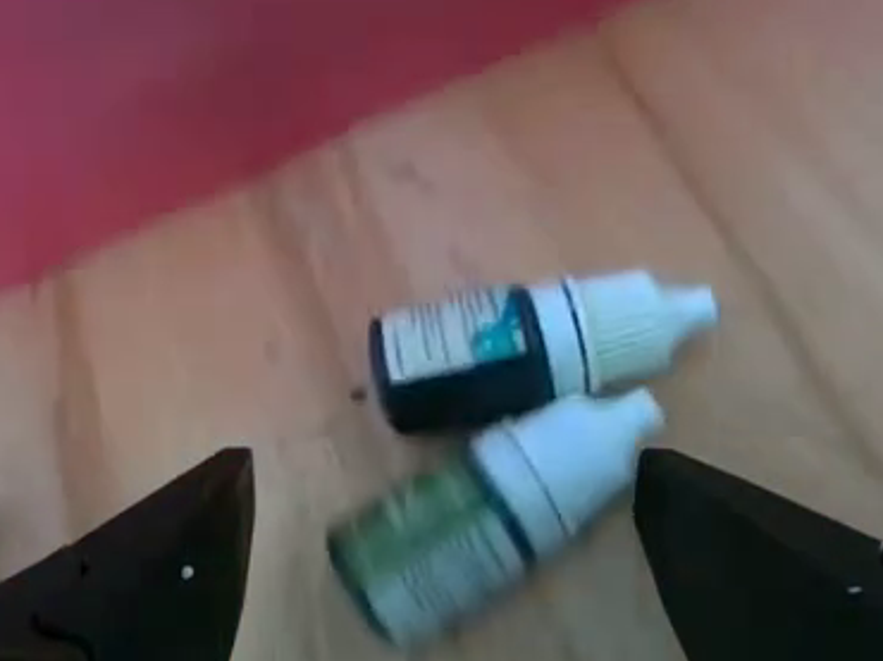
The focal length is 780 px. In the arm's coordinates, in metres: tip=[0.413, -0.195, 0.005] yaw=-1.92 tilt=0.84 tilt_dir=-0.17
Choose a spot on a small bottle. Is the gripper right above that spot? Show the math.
Small bottle: pixel (449, 538)
Going straight down, the gripper lands at: (445, 474)
Error right in the image ≈ 0.001 m
Error up in the image ≈ -0.010 m
Image right, in the arm's axes = (cos(yaw), sin(yaw)) = (cos(-1.92), sin(-1.92)) = (-0.342, -0.940)
Image up, in the arm's axes = (-sin(yaw), cos(yaw)) = (0.940, -0.342)
Move = error right × image right + error up × image up = 0.001 × (-0.342, -0.940) + (-0.010) × (0.940, -0.342) = (-0.010, 0.002) m
Target = tip + move = (0.413, -0.195) + (-0.010, 0.002) = (0.403, -0.193) m
Length of the move = √((-0.010)² + 0.002²) = 0.010 m
Lined up (within 0.02 m)? 0.010 < 0.02, so yes
